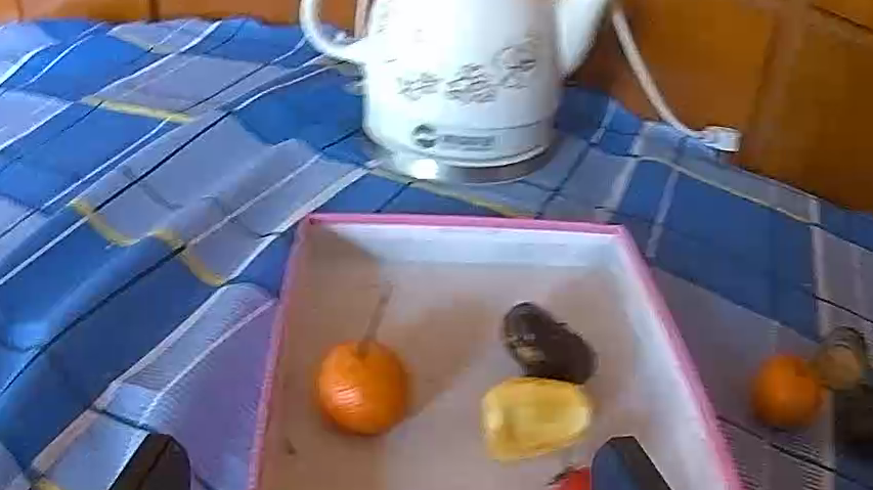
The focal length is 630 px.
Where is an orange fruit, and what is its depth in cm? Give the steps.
Pixel: (361, 387)
Endpoints: (361, 341), (361, 435)
Span in the image = 435 - 341 = 94 px
Actual span ≈ 4.0 cm
Distance = focal length × actual span / span in the image = 630 × 4.0 / 94 = 26.8 cm
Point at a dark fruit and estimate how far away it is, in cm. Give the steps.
Pixel: (549, 350)
Endpoints: (503, 319), (587, 380)
Span in the image = √((587 - 503)² + (380 - 319)²) = 104 px
Actual span ≈ 4.9 cm
Distance = focal length × actual span / span in the image = 630 × 4.9 / 104 = 29.7 cm
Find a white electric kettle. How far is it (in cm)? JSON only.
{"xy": [470, 49], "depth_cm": 39.9}
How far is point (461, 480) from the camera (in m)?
0.254
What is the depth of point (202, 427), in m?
0.260
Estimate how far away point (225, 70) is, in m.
0.628
